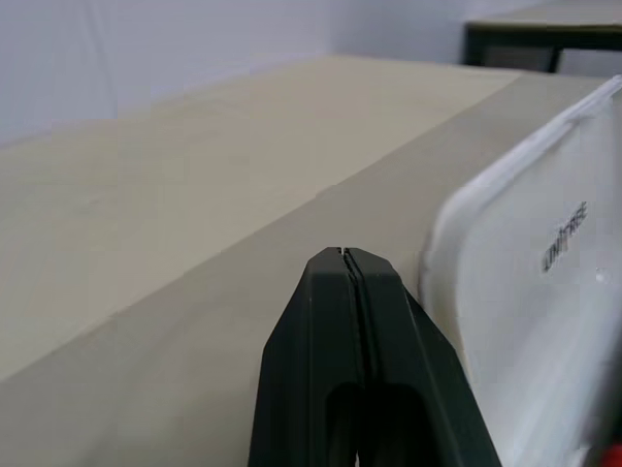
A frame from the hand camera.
Q: Of the point at (146, 324) and the point at (602, 111), which one is farther from the camera?
A: the point at (146, 324)
Q: Of the point at (96, 328) and the point at (525, 148), which one is farther from the camera?
A: the point at (96, 328)
Q: Of the point at (590, 361) and the point at (207, 270), which one is farther from the camera?
A: the point at (207, 270)
Q: I want to know how far the point at (525, 148) is from the point at (590, 361).
A: 0.107 metres
